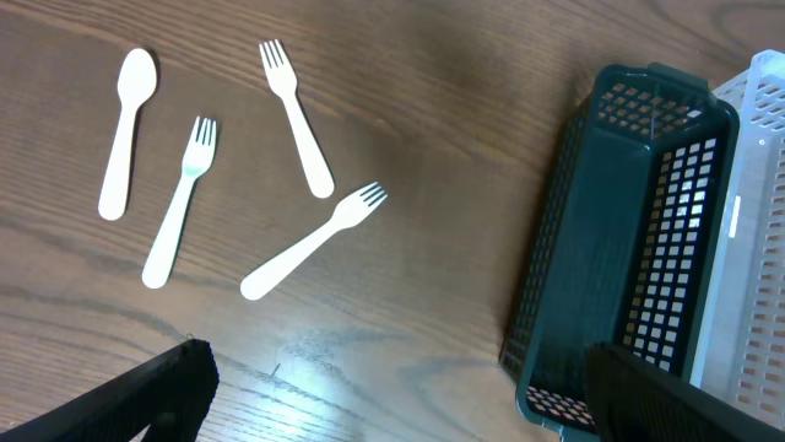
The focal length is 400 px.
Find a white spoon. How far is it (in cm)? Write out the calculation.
Position in the image: (126, 129)
Edge pixels: (103, 217), (145, 49)
Apparent size = √((145 - 103)² + (217 - 49)²) = 173 px
Physical size ≈ 16.4 cm
Depth = focal length × physical size / apparent size = 400 × 16.4 / 173 = 37.9 cm
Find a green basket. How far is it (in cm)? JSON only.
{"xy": [613, 246], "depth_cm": 39.8}
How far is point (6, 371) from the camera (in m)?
0.342
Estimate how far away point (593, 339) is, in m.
0.387
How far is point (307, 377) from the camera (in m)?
0.361
